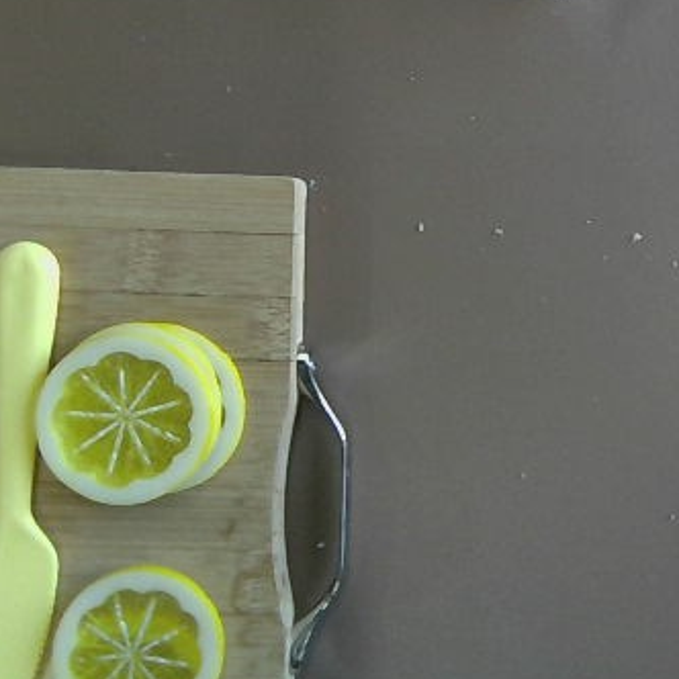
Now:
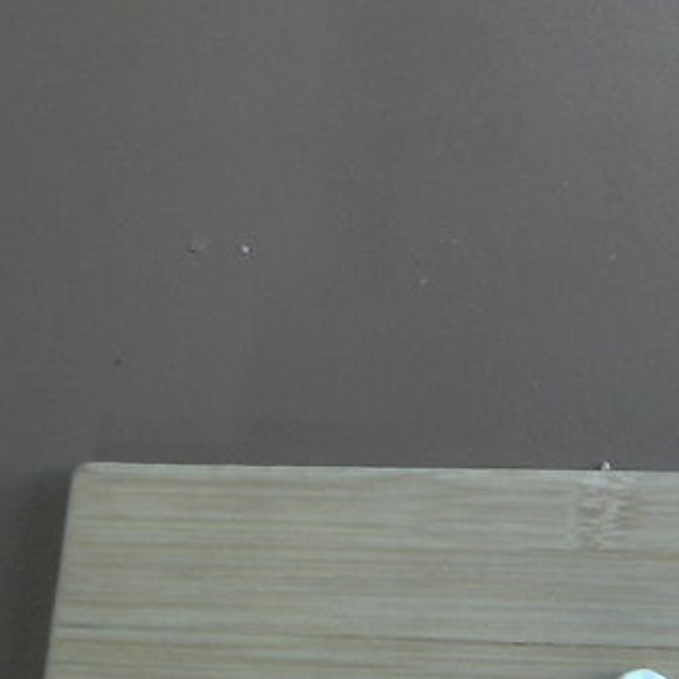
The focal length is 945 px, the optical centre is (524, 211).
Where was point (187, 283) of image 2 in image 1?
out of view
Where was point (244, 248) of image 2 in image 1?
out of view
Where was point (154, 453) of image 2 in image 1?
out of view
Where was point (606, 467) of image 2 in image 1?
out of view
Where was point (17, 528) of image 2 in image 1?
out of view
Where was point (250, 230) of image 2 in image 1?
out of view
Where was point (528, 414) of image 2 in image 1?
out of view
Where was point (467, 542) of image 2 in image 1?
out of view
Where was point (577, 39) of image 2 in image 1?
out of view
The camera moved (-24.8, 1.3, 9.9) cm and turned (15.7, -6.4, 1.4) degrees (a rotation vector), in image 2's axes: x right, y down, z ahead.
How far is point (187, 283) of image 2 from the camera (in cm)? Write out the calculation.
In image 1: out of view, so can't triangulate
Depth by eye ≈ 28.6 cm
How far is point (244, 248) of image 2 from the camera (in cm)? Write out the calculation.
In image 1: out of view, so can't triangulate
Depth by eye ≈ 28.8 cm
